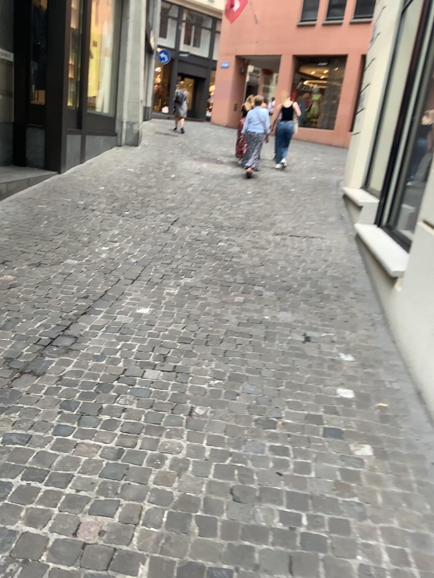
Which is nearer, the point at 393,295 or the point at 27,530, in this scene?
the point at 27,530

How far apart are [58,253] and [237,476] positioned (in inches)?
123

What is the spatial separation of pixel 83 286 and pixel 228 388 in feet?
5.78

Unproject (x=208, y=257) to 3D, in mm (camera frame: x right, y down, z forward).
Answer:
(-84, -257, 4875)

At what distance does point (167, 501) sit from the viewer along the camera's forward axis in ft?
5.92

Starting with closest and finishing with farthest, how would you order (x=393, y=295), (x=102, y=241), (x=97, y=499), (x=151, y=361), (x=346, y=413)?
1. (x=97, y=499)
2. (x=346, y=413)
3. (x=151, y=361)
4. (x=393, y=295)
5. (x=102, y=241)

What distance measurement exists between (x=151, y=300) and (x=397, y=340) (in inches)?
73.0

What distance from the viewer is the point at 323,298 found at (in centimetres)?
419

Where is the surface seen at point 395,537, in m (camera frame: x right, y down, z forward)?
(0.65, 0.93, 1.74)

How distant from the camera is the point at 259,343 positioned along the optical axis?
10.6 ft

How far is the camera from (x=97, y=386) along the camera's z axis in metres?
2.53

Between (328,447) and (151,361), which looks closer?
(328,447)

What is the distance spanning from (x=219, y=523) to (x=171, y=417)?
69cm

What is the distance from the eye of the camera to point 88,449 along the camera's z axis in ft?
6.67

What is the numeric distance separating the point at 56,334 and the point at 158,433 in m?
1.21

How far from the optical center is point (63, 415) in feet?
7.40

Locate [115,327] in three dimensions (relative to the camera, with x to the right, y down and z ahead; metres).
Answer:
(-0.68, 0.30, 3.25)

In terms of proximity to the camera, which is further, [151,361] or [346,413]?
[151,361]

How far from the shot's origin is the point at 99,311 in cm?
347

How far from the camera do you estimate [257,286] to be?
14.0 ft

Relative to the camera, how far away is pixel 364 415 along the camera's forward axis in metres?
2.50

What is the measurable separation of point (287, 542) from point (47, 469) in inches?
37.6

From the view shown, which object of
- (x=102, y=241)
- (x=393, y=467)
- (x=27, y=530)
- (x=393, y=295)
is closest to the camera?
(x=27, y=530)
